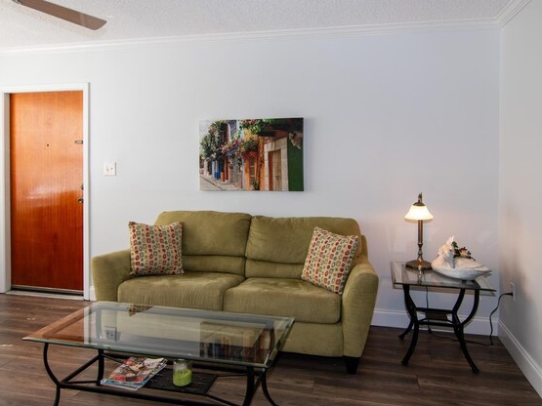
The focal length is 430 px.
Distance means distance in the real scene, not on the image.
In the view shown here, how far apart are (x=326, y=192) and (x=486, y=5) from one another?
1790 mm

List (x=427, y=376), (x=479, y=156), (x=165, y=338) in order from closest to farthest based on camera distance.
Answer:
(x=165, y=338) → (x=427, y=376) → (x=479, y=156)

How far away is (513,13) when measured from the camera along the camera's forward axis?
2997 mm

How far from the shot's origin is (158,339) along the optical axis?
2066mm

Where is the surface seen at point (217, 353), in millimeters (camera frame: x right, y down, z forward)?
(-240, 674, 1905)

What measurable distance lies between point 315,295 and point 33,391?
1.70 m

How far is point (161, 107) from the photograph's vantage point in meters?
3.90

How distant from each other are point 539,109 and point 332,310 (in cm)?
171

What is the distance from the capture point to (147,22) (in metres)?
3.47

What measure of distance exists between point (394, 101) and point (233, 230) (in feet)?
5.47

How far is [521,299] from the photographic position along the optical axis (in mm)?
2804

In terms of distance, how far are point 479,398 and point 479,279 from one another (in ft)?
2.68

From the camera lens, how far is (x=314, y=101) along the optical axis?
142 inches

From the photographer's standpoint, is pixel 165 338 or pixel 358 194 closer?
pixel 165 338

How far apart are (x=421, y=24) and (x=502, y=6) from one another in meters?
0.57

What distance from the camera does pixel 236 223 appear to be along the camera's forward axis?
3.44 metres

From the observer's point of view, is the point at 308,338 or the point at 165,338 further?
the point at 308,338

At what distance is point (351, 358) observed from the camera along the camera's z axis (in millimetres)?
2616

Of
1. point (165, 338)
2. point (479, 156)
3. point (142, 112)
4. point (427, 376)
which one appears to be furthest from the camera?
point (142, 112)

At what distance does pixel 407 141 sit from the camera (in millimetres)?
3450

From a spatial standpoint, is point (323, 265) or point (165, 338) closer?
point (165, 338)

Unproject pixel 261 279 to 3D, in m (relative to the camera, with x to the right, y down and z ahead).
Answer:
(-0.07, 0.57, 3.18)

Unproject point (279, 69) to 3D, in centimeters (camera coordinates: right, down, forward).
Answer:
(8, -114, 366)
